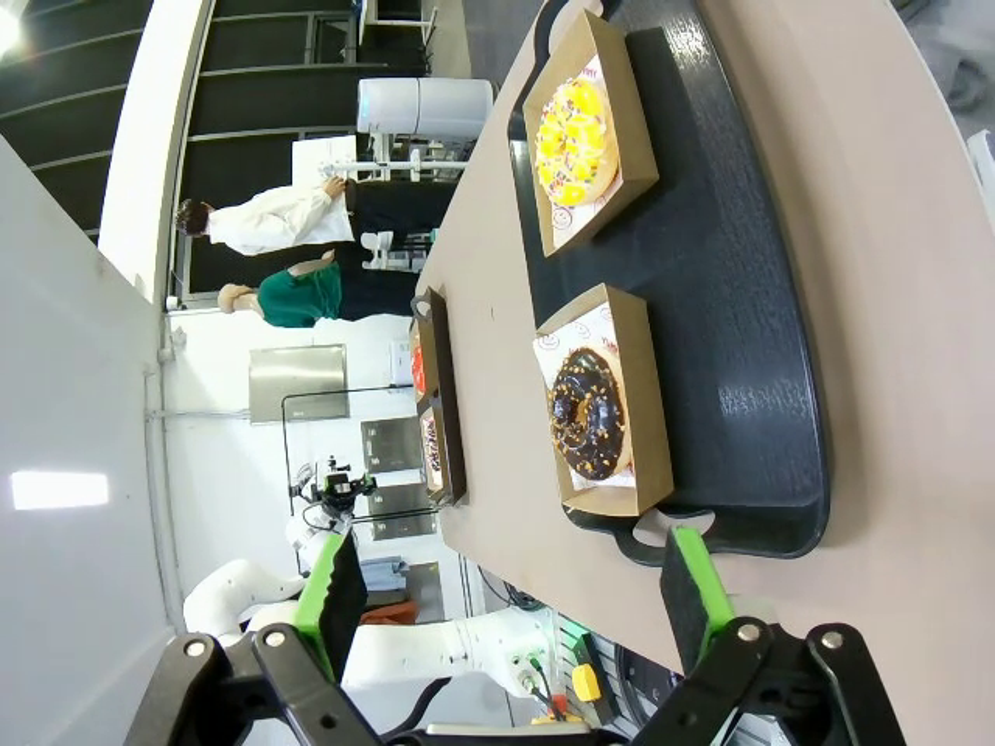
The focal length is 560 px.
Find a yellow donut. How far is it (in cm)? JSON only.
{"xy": [576, 139], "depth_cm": 35.4}
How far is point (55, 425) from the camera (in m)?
2.189
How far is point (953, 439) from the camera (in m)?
0.161
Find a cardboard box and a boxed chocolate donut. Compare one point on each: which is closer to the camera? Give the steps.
Cardboard box: pixel (593, 38), depth ≈ 32.1 cm
Boxed chocolate donut: pixel (596, 358), depth ≈ 35.9 cm
Compare the depths: 32.1 < 35.9
Closer to the camera: cardboard box
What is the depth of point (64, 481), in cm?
221.5
